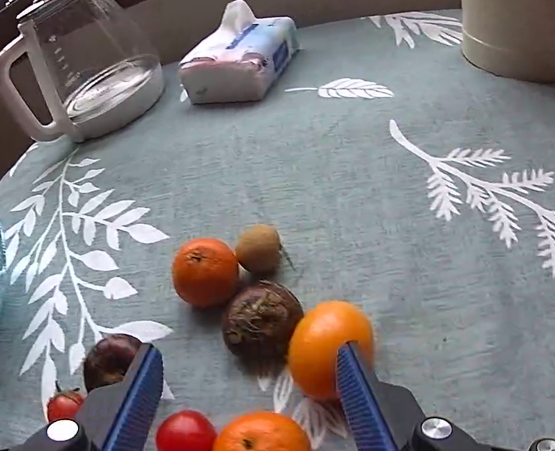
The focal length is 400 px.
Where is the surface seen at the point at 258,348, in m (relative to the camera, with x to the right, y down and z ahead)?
(-0.009, 0.059, 0.187)

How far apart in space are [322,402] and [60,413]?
0.136 m

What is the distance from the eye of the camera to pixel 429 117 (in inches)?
11.74

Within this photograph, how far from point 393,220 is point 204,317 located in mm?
127

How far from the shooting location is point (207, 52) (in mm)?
393

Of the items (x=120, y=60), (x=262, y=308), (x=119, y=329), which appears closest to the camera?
(x=262, y=308)

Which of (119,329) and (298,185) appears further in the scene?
(298,185)

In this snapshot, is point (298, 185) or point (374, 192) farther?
point (298, 185)

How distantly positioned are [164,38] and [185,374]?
578 millimetres

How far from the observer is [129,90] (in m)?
0.444

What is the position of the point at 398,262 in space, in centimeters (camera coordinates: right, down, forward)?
(6.7, 2.0, 21.7)

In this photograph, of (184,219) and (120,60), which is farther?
(120,60)

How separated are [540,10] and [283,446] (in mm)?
395

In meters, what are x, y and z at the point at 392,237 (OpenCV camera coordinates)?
(0.068, 0.007, 0.230)

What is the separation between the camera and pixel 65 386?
20.9 centimetres

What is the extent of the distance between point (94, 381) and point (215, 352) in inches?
2.65

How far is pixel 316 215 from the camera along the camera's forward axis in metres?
0.261

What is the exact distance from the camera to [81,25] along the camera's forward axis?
0.385 metres

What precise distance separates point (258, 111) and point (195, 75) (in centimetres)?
8.6

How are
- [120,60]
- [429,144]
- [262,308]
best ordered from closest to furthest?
[262,308]
[429,144]
[120,60]

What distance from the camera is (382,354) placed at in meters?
0.182

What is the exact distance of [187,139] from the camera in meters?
0.365

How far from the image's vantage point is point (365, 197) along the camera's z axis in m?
0.259
